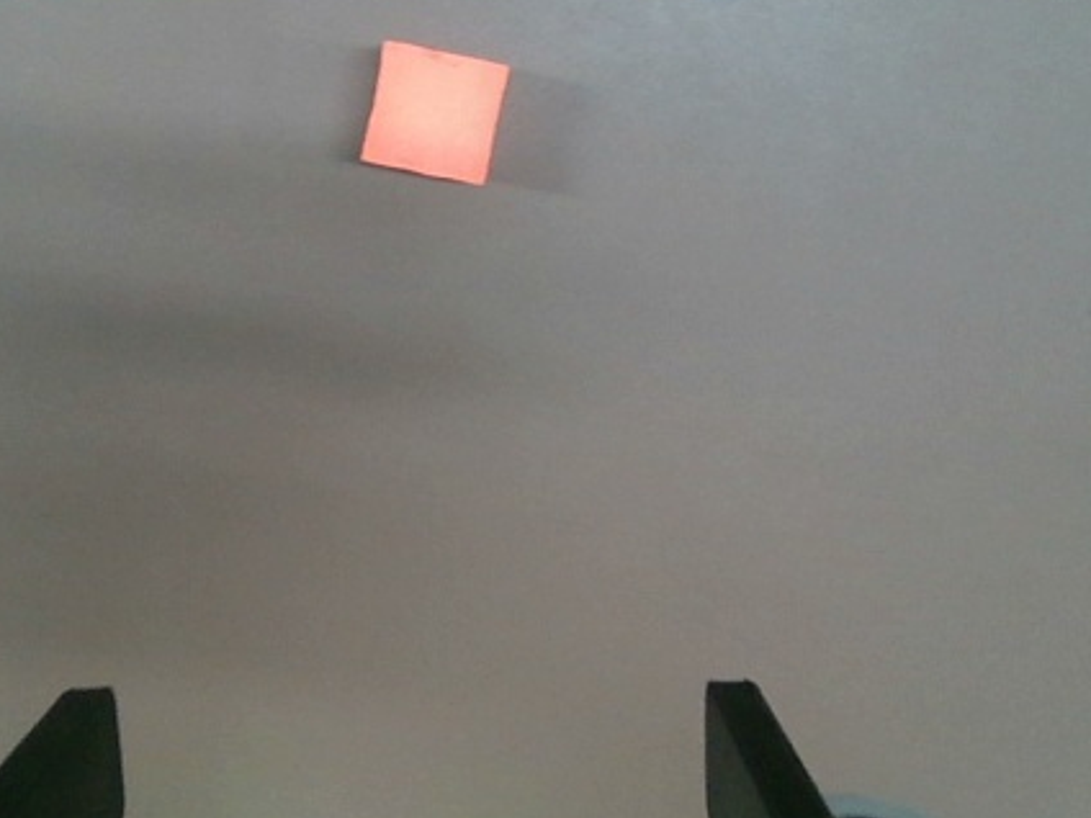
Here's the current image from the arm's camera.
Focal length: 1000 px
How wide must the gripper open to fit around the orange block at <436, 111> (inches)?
2.4 in

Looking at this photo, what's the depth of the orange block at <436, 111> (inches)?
19.6 in

